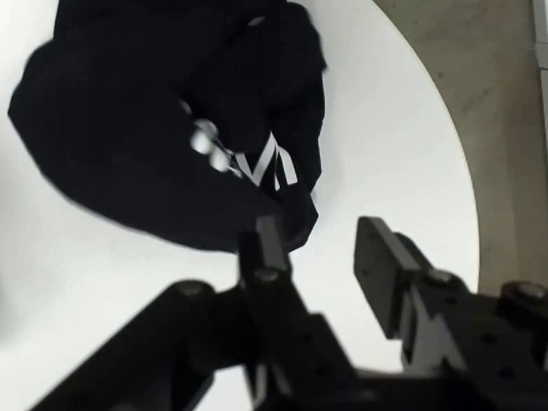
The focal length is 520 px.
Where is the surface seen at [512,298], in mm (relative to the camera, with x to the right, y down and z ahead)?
(55, 21, 127)

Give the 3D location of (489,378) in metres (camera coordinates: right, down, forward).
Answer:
(0.037, 0.029, 0.093)

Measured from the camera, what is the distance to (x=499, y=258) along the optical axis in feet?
4.569

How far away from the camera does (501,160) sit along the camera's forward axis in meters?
1.309

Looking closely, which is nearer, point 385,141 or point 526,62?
point 385,141

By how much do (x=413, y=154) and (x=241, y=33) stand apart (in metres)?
0.198

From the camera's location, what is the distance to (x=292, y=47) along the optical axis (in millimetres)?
405

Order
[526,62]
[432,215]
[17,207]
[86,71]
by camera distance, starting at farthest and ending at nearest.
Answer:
[526,62] > [432,215] > [17,207] > [86,71]

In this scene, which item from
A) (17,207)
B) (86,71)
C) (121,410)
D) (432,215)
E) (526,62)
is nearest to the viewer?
(121,410)

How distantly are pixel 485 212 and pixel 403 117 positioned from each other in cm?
96.1

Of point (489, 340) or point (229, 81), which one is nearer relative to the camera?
point (489, 340)

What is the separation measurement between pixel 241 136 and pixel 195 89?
5.0 cm

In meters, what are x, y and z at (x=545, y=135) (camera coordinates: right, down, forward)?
(0.650, -0.170, 1.313)

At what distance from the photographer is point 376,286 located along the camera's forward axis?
0.161 metres

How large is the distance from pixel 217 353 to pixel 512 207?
1.377 metres

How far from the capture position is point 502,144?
1297 millimetres

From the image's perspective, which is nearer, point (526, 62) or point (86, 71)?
point (86, 71)

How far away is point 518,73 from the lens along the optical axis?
4.101ft

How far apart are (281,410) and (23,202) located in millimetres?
433

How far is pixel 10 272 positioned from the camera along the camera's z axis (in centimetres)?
47.7

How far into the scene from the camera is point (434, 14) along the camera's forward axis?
45.85 inches

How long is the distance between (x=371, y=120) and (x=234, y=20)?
0.158 meters

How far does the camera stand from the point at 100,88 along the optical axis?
1.202 ft
